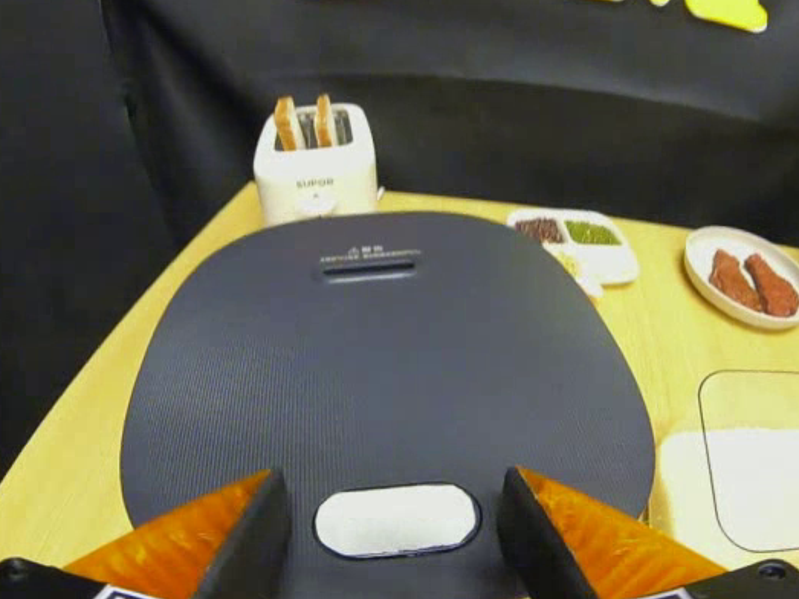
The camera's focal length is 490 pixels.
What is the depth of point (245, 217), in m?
0.64
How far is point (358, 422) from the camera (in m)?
0.16
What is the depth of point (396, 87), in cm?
64.3
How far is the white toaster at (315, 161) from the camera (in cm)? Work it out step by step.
True size ≈ 11.1 cm
Endpoints: (254, 170), (374, 154)
Size in the image = √((374 − 254)² + (170 − 154)²) = 121 px
Distance from the camera = focal length × true size ÷ size in the image = 490 × 11.1 ÷ 121 = 45.0 cm
